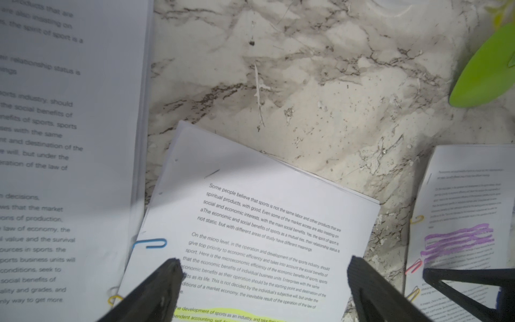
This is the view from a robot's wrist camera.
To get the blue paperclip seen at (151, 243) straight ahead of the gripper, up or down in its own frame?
Down.
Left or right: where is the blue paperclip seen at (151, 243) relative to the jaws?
Left.
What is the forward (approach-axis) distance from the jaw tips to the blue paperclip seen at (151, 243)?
Approx. 3.3 centimeters.
